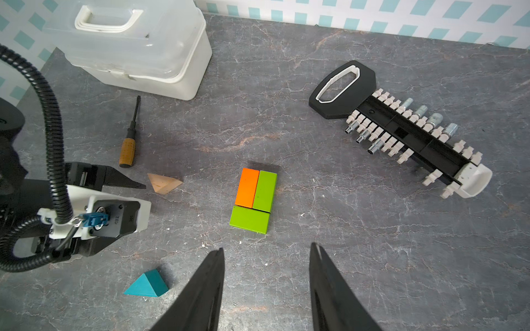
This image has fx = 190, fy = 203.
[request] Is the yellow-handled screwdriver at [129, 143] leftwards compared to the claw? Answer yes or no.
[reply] Yes
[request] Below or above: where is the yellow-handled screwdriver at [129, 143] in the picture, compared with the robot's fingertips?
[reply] Above
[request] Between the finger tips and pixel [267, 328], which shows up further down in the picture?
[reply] Pixel [267, 328]
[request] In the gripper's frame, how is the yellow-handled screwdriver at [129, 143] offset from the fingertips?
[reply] 0.272 m left, 0.050 m down and 0.286 m forward
